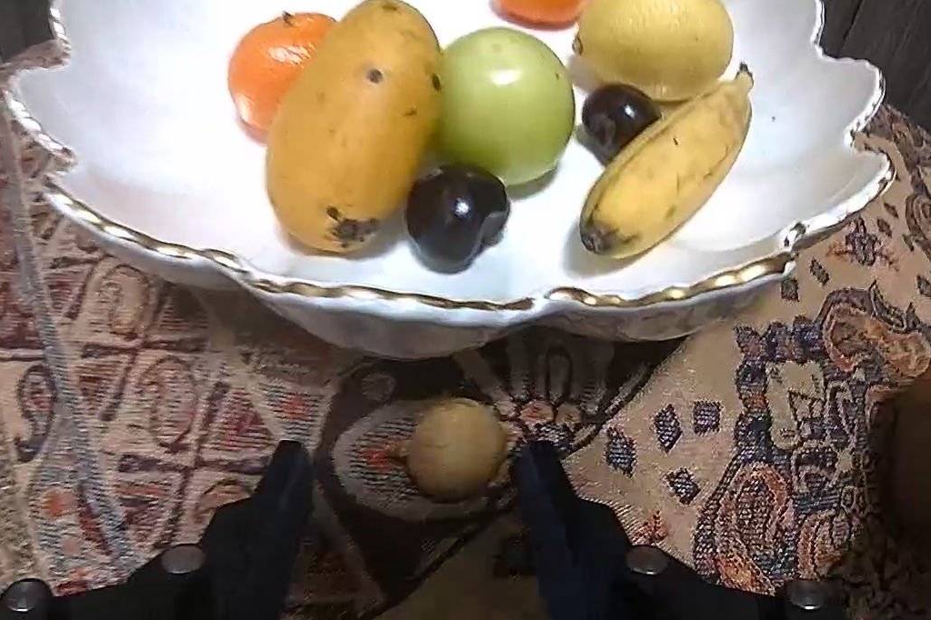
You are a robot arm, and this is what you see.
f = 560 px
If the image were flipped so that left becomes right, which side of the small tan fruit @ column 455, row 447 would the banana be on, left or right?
left
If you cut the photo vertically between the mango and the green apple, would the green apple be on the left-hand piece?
no
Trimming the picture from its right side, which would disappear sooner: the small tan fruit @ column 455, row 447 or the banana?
the banana
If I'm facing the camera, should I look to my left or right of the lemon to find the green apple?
right
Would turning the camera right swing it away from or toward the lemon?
toward
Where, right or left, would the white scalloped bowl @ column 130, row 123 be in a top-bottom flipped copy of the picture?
left
